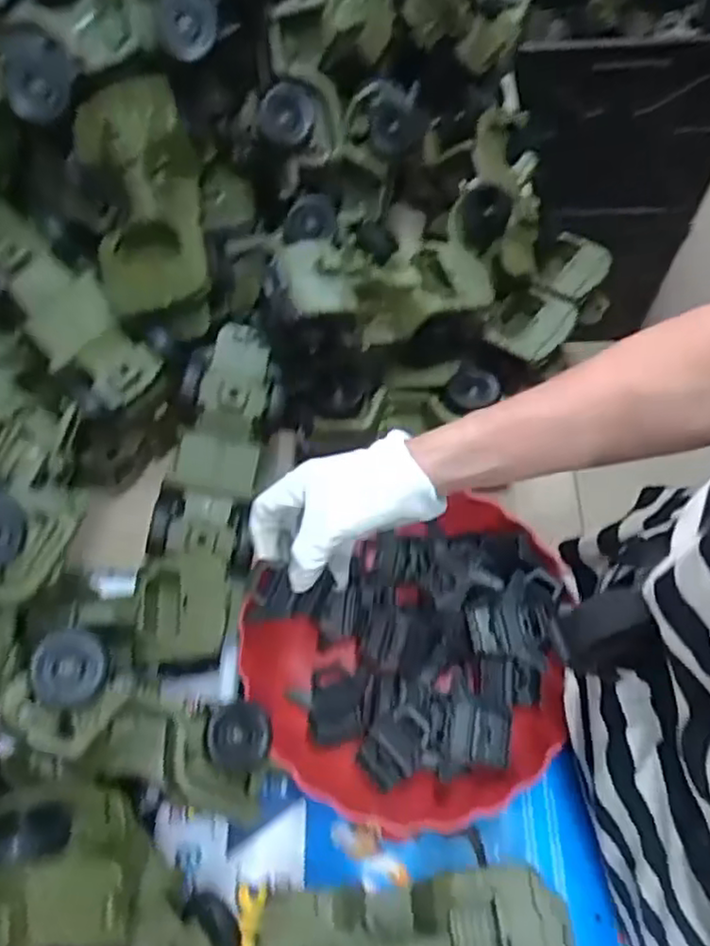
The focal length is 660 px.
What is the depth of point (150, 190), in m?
0.46
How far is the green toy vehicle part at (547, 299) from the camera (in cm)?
61.9
